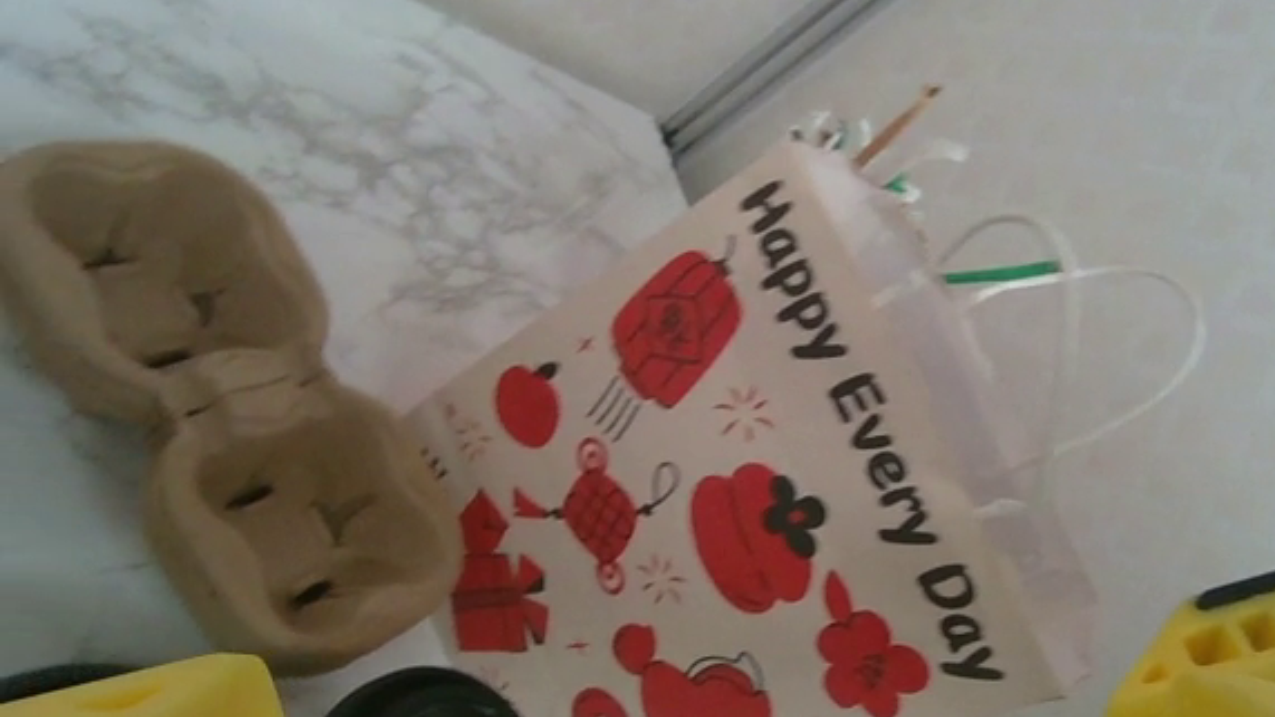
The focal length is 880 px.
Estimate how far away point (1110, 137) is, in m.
0.701
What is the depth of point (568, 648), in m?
0.384
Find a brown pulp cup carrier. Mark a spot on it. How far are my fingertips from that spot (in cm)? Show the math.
Where the fingertips would meet: at (720, 709), depth: about 9.5 cm
Brown pulp cup carrier: at (161, 293), depth: about 35.8 cm
Forward = object depth - fingertip depth = 35.8 - 9.5 = 26.3 cm
Right of the fingertips: about -22.8 cm
Down from the fingertips: about -8.8 cm
Total distance = sqrt(forward^2 + right^2 + down^2) = sqrt(26.3^2 + (-22.8)^2 + (-8.8)^2) = 35.9 cm
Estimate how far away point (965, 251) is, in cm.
76.8
